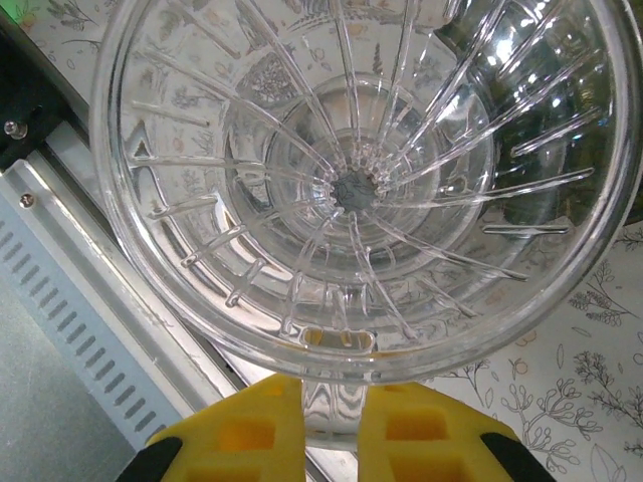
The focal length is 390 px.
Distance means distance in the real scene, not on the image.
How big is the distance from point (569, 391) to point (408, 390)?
20.1 cm

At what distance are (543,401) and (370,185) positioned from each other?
0.593 feet

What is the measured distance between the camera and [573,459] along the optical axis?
222 mm

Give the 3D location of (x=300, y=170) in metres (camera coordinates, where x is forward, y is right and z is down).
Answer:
(0.142, -0.009, -0.025)

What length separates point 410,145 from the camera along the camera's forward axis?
139mm

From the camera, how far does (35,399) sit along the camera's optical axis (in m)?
0.269

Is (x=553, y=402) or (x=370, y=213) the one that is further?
(x=553, y=402)

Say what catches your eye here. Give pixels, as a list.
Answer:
- clear dripper (352, 191)

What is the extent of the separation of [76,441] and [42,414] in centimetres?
3.1

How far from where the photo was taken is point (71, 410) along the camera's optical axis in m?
0.265

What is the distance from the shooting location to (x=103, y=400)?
26.2 cm

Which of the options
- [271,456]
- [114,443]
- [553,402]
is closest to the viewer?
[271,456]

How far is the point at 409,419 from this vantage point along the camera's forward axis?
0.235 ft

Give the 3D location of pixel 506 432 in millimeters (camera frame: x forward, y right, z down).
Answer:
(63, 29, 31)

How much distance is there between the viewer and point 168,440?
0.063m

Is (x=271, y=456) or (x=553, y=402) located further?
(x=553, y=402)

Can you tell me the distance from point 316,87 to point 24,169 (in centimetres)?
25.5

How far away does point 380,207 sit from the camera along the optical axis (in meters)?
0.138
